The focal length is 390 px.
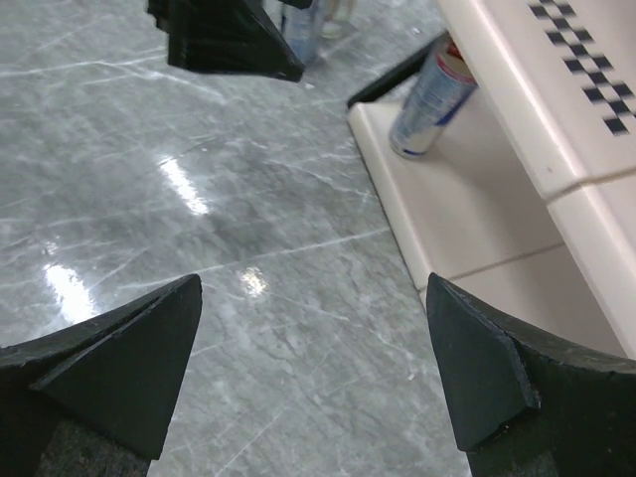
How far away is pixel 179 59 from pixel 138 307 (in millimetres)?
185

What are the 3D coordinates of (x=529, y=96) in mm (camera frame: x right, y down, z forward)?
(120, -82, 229)

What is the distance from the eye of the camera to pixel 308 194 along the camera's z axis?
44.1 cm

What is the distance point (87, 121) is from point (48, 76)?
0.260 ft

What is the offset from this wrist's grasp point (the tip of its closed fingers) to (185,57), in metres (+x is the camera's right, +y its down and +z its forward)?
(-0.080, -0.128, 0.087)

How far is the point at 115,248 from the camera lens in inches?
15.20

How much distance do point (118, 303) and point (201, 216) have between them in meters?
0.116

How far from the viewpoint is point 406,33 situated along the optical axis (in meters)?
0.562

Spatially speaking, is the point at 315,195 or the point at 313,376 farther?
the point at 315,195

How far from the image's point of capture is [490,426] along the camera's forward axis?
0.294 feet

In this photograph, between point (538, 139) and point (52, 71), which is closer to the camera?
point (538, 139)

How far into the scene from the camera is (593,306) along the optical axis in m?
0.418

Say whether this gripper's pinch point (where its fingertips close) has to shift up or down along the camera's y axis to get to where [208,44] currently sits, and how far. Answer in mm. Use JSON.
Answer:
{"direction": "up", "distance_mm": 136}

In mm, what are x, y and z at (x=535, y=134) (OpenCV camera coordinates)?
(120, -58, 222)

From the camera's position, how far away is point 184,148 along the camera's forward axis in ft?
1.437

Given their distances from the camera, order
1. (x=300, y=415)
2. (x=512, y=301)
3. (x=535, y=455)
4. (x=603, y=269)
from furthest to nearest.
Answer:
1. (x=512, y=301)
2. (x=300, y=415)
3. (x=603, y=269)
4. (x=535, y=455)

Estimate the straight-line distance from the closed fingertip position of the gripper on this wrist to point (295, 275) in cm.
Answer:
25.8

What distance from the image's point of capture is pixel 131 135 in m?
0.434

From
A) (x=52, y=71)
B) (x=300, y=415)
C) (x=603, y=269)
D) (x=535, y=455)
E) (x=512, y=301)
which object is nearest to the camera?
(x=535, y=455)

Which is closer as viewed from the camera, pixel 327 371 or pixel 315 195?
pixel 327 371

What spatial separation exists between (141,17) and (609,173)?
0.545 meters

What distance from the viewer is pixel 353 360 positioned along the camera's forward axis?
38.3 cm

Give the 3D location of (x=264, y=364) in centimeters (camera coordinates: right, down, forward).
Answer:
(-5.7, 12.1, 36.9)

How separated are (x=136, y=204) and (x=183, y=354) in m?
0.321

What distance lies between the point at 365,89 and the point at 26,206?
38.3 cm

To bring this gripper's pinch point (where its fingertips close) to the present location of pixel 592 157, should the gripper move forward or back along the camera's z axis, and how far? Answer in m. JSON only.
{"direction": "forward", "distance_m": 0.070}

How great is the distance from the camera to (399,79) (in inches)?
17.91
